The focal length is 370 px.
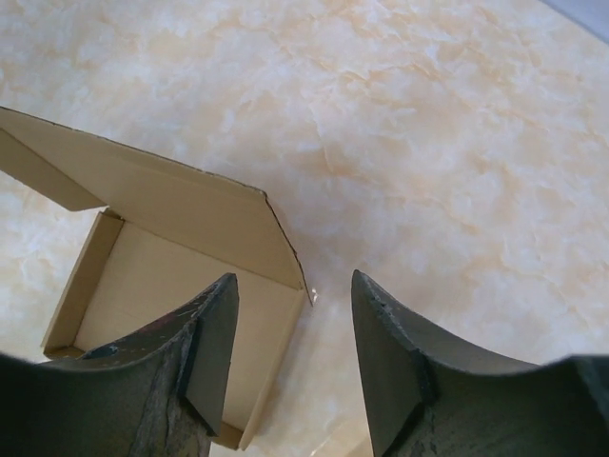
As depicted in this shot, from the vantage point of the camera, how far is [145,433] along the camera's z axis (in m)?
0.061

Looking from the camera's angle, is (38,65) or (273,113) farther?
(38,65)

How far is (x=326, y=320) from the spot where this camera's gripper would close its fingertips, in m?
0.180

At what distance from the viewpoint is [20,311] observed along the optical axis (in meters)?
0.369

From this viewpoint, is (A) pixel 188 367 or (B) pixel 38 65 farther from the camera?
(B) pixel 38 65

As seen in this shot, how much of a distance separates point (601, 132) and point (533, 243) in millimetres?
113

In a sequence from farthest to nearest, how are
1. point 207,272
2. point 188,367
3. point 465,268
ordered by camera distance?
point 207,272, point 465,268, point 188,367

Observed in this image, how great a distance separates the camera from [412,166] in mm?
333

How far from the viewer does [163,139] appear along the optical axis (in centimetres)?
38.1

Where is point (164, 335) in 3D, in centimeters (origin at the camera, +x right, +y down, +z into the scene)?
(-3.2, 2.4, 8.6)

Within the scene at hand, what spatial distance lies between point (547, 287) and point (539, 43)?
0.725 feet

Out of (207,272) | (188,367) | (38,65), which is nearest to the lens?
(188,367)

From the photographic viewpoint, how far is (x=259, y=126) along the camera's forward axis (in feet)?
1.201

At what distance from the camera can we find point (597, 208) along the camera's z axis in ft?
0.988

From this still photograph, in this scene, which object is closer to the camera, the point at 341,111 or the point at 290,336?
the point at 290,336

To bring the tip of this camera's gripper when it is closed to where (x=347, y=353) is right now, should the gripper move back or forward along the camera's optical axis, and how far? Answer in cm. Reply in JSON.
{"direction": "forward", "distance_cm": 16.2}

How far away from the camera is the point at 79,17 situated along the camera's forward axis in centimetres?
43.3

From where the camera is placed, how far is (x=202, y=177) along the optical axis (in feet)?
0.508

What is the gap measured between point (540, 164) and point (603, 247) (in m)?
0.082

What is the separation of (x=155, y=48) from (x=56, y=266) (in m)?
0.254

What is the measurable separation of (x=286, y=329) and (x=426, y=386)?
0.268m

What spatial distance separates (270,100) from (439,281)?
0.233 meters

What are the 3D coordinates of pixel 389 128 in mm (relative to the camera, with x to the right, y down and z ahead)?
(79, -96, 344)

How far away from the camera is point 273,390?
315 millimetres

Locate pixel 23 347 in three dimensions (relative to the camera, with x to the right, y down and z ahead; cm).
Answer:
(-27.5, 11.3, 36.1)

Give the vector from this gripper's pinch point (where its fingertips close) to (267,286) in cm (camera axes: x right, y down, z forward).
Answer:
(-2.9, 2.8, 18.4)

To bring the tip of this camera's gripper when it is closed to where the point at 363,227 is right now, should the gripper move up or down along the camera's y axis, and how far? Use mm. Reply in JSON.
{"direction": "up", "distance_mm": 24}
